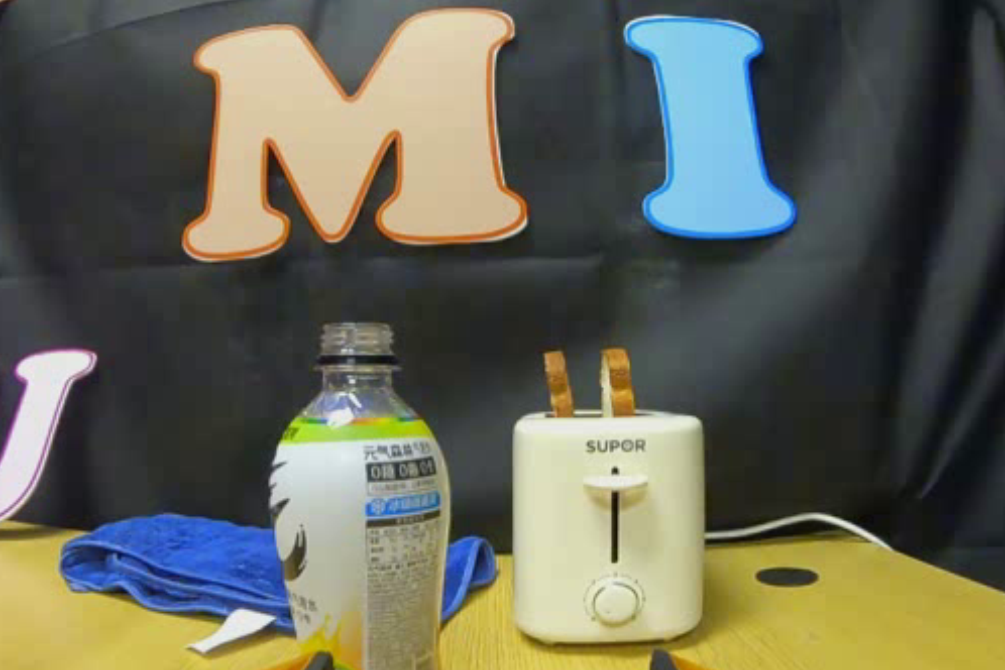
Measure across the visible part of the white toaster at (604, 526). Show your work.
Physical size ≈ 13.3 cm
Opposite edges: (513, 526), (705, 526)
Size in the image = 705 - 513 = 192 px
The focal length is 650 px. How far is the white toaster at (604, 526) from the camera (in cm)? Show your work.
Distance = focal length * physical size / size in the image = 650 * 13.3 / 192 = 45.0 cm
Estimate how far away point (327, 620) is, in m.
0.198
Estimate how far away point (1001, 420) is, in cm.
66.1
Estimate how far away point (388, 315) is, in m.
0.709
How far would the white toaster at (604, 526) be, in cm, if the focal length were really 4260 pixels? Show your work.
Distance = focal length * physical size / size in the image = 4260 * 13.3 / 192 = 295.1 cm
